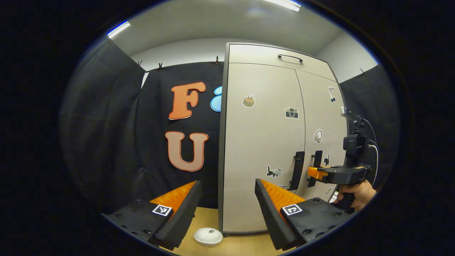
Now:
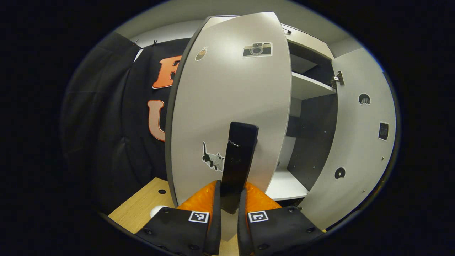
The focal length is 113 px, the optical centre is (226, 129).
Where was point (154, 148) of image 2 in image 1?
[175, 178]
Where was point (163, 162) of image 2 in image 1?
hidden
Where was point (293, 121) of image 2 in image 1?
hidden
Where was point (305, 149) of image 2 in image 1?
hidden
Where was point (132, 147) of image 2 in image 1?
[151, 176]
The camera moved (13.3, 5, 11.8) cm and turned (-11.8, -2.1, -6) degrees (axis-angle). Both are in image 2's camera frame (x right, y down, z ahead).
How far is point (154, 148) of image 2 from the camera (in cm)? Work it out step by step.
Same point in image 1: (175, 178)
Lens distortion: too large to triangulate
Depth by eye ≈ 68.2 cm
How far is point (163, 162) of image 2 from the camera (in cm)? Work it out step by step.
Same point in image 1: hidden, so can't triangulate
Depth by eye ≈ 70.3 cm
